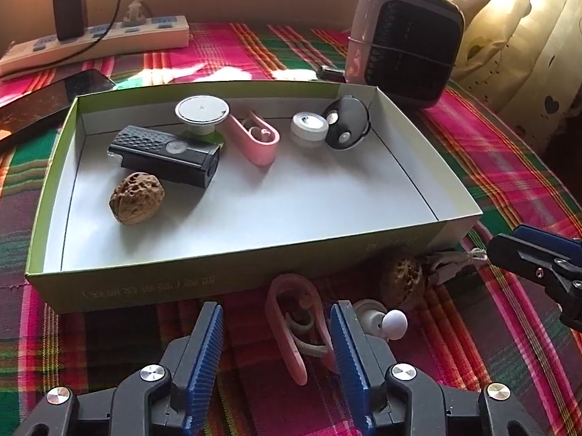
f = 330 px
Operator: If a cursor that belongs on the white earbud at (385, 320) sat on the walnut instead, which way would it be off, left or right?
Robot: left
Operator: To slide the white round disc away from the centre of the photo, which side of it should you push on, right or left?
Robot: right
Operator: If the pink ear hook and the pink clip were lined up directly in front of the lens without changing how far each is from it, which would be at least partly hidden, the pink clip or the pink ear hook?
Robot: the pink clip
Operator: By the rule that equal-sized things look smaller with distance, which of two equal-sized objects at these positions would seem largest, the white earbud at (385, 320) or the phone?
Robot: the white earbud
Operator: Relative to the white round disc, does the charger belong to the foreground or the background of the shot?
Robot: the background
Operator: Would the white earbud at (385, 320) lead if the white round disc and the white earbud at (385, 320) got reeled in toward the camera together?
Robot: yes
